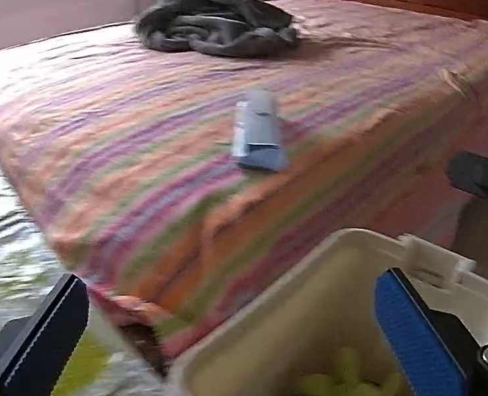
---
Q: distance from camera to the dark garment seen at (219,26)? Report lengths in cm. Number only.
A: 90.7
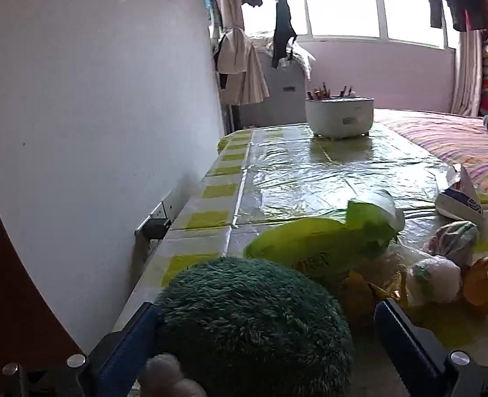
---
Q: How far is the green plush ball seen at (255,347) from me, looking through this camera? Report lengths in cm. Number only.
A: 9.5
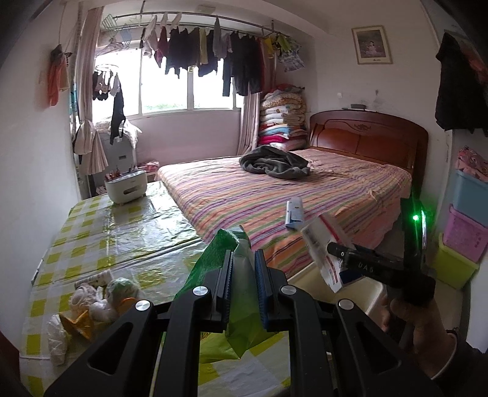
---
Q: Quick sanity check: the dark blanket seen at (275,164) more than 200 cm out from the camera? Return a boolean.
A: False
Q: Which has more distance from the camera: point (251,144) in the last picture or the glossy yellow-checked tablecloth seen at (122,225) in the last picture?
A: point (251,144) in the last picture
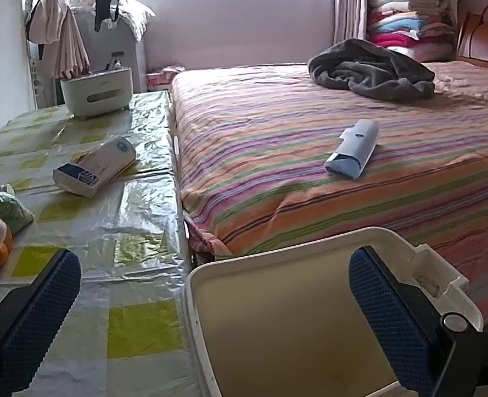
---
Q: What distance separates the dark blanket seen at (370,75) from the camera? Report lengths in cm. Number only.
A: 90.4
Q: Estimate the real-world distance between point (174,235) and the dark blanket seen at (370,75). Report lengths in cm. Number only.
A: 81.3
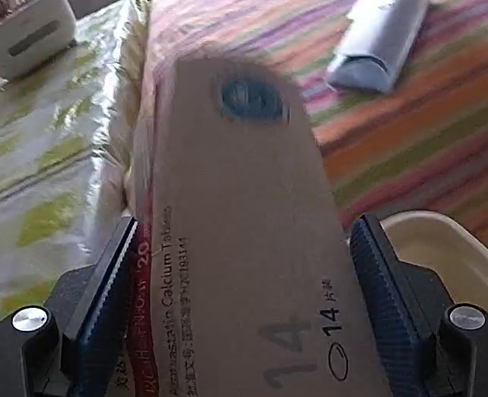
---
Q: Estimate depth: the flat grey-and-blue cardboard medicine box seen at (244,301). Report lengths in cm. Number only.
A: 9.3
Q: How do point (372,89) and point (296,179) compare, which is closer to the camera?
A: point (296,179)
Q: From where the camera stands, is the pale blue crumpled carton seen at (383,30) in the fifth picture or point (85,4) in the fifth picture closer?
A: pale blue crumpled carton seen at (383,30) in the fifth picture
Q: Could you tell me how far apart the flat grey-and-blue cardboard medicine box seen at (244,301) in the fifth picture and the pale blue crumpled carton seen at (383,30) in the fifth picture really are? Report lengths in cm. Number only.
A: 27.2
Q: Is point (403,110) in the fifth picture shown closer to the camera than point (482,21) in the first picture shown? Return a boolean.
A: True
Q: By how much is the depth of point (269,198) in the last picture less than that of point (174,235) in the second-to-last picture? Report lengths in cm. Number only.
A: 24.9
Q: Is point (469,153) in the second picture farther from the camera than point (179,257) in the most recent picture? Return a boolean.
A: True
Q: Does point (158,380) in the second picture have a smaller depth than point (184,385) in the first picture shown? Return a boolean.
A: True
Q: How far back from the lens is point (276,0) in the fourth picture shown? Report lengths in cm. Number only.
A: 255.1
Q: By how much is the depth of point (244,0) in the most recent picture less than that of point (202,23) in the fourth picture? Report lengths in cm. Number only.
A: 191.3
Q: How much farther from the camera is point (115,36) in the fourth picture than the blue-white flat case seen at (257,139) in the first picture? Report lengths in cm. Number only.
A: 143.9
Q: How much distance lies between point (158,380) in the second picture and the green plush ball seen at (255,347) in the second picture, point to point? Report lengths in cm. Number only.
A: 4.2
